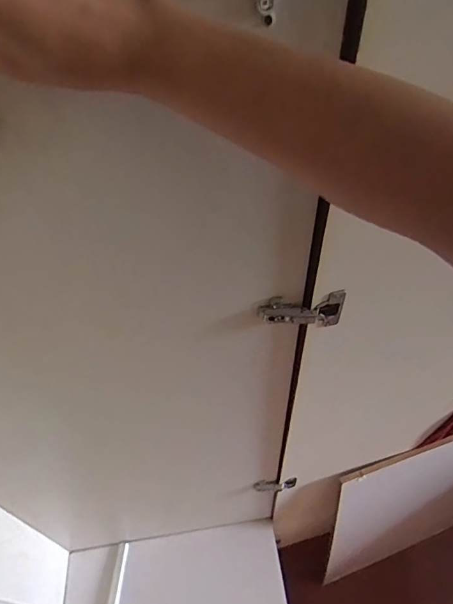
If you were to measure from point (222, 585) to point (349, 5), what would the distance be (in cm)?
122.2

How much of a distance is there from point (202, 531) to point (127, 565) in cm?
20.6

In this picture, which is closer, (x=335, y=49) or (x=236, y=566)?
(x=335, y=49)

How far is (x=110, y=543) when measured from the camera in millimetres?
1124

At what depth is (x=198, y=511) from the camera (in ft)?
3.76

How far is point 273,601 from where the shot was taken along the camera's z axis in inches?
41.08

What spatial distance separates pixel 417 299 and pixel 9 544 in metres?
0.92

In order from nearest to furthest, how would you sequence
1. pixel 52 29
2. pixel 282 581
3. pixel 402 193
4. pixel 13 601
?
pixel 52 29, pixel 402 193, pixel 13 601, pixel 282 581

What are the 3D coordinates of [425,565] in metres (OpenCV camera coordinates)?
(0.757, 1.002, 1.530)

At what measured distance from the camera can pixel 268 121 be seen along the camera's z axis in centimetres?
23.1

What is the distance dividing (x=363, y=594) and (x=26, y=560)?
49.84 inches

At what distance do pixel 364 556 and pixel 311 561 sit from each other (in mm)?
209

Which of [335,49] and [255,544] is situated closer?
[335,49]

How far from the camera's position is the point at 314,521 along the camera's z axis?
3.974ft

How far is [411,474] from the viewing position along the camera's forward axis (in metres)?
1.35

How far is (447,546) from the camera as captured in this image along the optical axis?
59.87 inches

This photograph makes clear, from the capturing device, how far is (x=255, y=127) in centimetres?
23.6

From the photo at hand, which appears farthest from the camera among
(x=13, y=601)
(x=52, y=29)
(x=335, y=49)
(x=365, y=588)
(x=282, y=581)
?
(x=365, y=588)

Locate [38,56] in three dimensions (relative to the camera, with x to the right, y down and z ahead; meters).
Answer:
(-0.098, -0.128, 0.216)

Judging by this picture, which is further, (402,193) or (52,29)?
(402,193)

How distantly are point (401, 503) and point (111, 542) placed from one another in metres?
0.96

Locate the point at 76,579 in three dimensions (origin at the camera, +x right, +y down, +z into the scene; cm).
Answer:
(-39.2, 73.0, 109.8)

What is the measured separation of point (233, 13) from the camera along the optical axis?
0.864 feet
